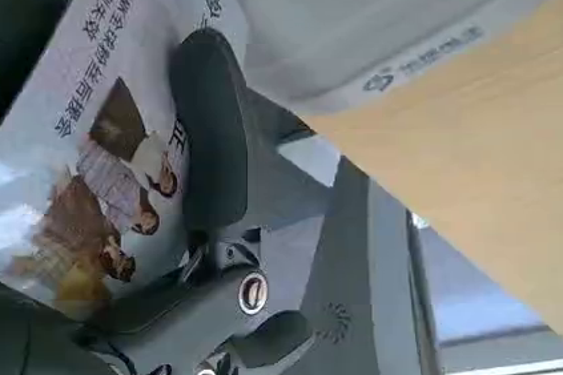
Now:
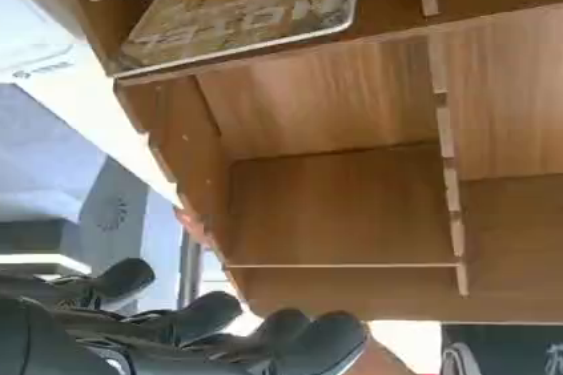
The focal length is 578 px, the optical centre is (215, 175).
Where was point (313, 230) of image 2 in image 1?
out of view
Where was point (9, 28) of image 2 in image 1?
out of view
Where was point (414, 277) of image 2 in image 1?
out of view
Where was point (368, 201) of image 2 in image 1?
out of view
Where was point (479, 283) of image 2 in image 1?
out of view
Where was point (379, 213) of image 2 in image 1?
out of view
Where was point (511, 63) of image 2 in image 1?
out of view
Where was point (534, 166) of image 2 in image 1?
out of view
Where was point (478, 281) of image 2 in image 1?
out of view
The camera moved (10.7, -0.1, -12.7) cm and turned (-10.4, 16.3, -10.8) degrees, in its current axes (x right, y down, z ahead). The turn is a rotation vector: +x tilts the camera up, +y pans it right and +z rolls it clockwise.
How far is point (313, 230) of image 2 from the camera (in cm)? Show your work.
In image 1: out of view, so can't triangulate
Estimated depth ~ 23.8 cm
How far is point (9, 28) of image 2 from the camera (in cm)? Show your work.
In image 1: out of view, so can't triangulate
Estimated depth ~ 25.3 cm
